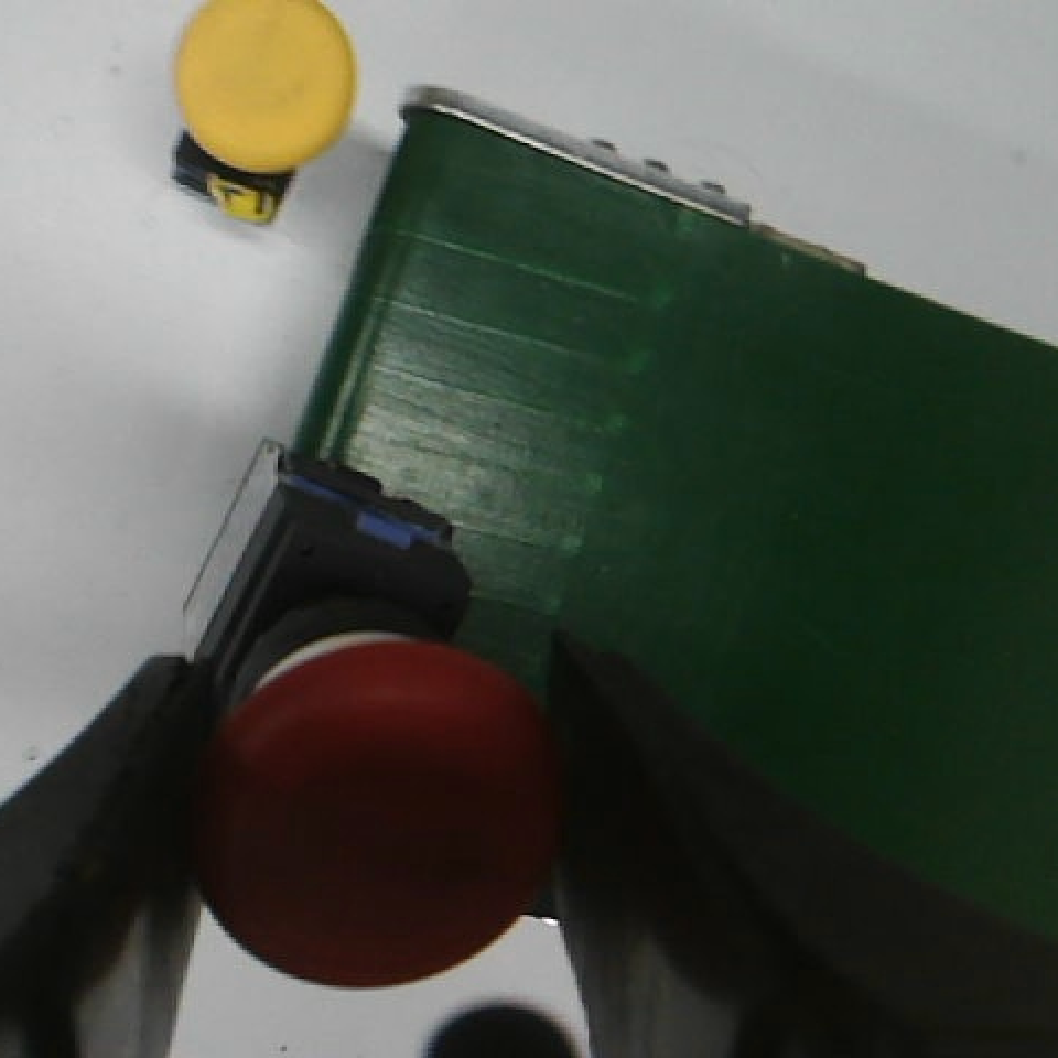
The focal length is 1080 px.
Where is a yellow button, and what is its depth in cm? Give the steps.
Pixel: (261, 89)
Edge pixels: (179, 112), (351, 112)
Apparent size = 351 - 179 = 172 px
Physical size ~ 3.5 cm
Distance = focal length * physical size / apparent size = 1080 * 3.5 / 172 = 22.0 cm
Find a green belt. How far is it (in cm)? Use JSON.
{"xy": [728, 552], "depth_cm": 25.4}
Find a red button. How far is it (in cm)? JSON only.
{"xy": [380, 812], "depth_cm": 10.4}
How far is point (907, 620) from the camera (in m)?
0.262
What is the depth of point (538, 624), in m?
0.248
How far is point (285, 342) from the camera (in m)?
0.301
